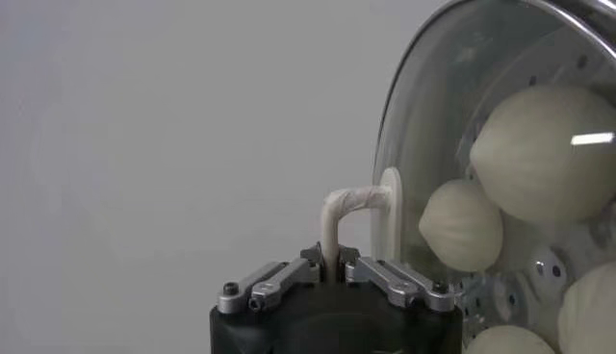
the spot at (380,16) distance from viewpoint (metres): 0.520
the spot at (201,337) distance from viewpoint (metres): 0.494
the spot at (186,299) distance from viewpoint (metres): 0.493
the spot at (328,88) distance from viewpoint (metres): 0.525
